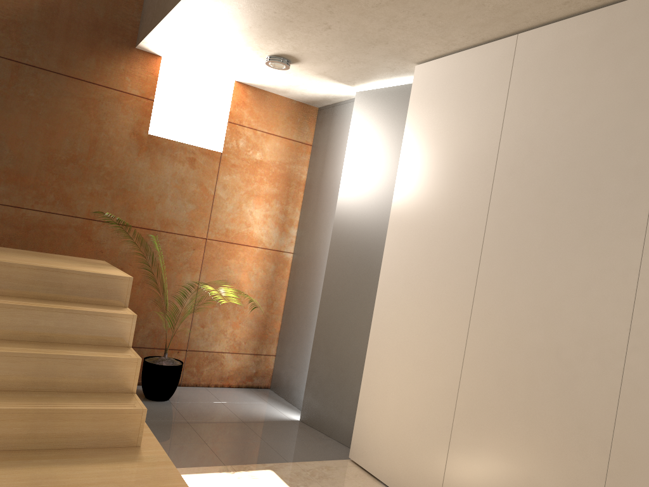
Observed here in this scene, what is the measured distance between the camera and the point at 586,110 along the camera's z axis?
2426 millimetres

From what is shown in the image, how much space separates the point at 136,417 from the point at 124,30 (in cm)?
287

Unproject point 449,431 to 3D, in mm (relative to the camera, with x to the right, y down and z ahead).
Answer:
(624, 937, 2803)

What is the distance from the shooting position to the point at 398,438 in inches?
122

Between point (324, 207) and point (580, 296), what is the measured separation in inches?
102

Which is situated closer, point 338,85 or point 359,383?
point 359,383

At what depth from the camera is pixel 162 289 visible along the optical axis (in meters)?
4.42

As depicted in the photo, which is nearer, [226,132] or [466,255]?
[466,255]

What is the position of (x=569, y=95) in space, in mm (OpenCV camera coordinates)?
(1094, -661, 2511)

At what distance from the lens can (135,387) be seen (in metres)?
2.88

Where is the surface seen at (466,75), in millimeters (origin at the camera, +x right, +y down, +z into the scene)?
(783, -927, 3107)

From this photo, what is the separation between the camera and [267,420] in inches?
160

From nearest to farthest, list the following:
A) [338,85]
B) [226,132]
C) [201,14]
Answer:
[201,14] < [338,85] < [226,132]

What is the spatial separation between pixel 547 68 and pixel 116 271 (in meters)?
2.68

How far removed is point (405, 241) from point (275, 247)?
1.81 metres

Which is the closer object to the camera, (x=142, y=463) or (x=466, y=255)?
(x=142, y=463)

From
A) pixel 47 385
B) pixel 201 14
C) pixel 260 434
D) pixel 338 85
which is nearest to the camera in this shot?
pixel 47 385

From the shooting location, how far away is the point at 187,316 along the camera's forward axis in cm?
453

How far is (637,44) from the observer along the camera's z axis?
2.27 m

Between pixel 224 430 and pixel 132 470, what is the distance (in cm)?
133

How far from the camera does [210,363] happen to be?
15.3ft

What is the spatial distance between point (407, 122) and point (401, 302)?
1118 millimetres

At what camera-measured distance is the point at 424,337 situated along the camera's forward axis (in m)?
3.06
